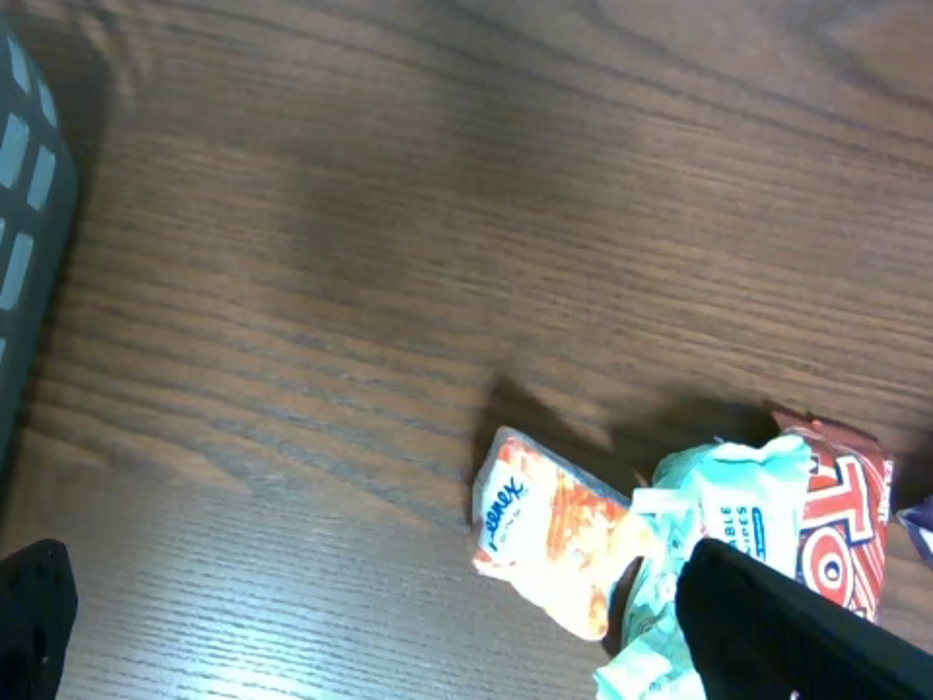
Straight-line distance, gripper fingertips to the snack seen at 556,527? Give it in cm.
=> approx. 13.9 centimetres
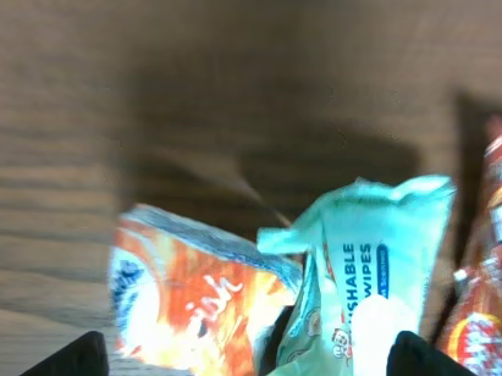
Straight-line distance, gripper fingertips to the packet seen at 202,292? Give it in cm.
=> approx. 4.1 centimetres
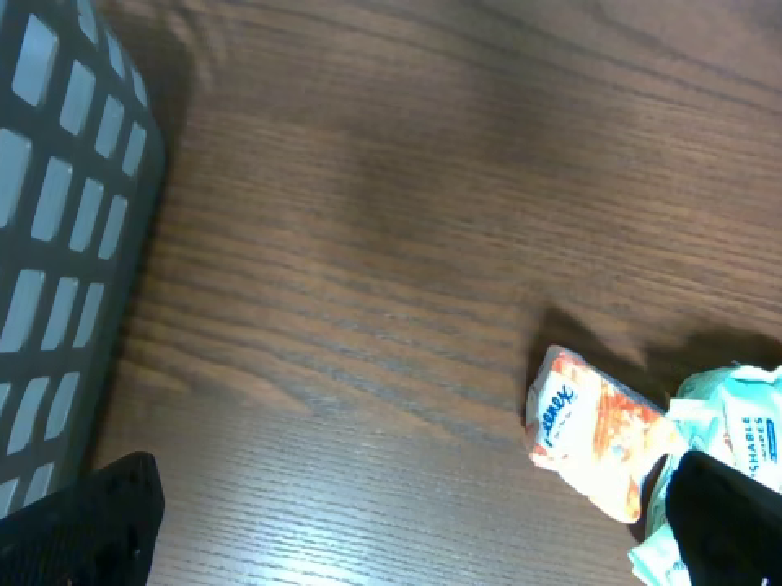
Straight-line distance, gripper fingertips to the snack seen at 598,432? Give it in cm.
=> approx. 14.7 centimetres
